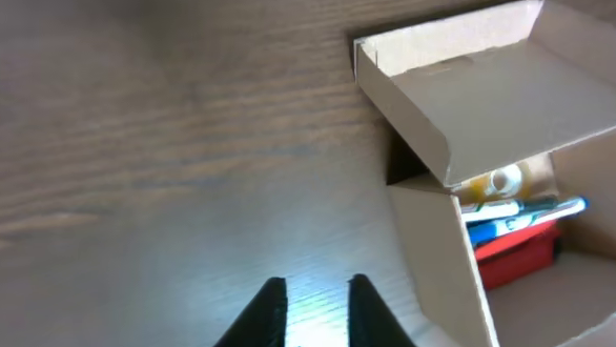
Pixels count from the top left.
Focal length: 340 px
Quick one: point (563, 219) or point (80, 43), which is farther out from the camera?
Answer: point (563, 219)
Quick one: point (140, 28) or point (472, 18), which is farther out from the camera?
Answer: point (472, 18)
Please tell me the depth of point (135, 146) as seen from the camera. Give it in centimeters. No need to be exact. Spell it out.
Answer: twenty-six centimetres
